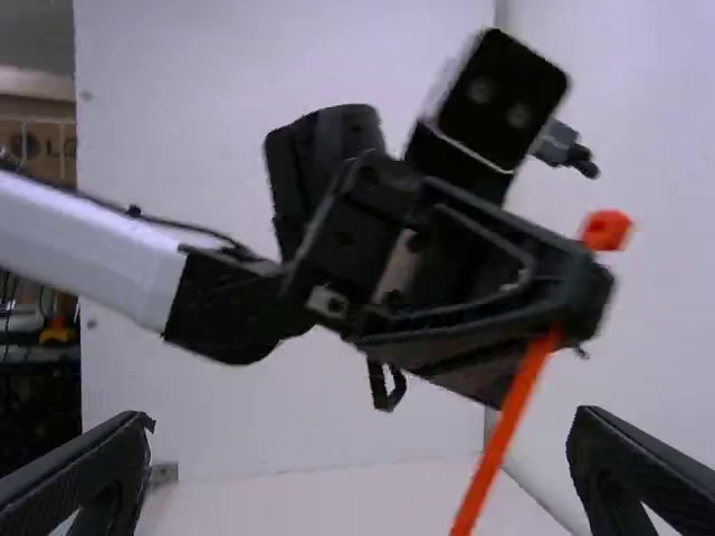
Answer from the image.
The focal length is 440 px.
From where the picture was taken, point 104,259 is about 25.0 centimetres away.
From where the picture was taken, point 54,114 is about 239.8 centimetres away.
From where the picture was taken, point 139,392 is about 77.6 centimetres away.
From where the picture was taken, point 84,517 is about 8.1 centimetres away.
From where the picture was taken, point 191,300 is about 23.8 centimetres away.
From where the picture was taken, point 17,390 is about 155.5 centimetres away.
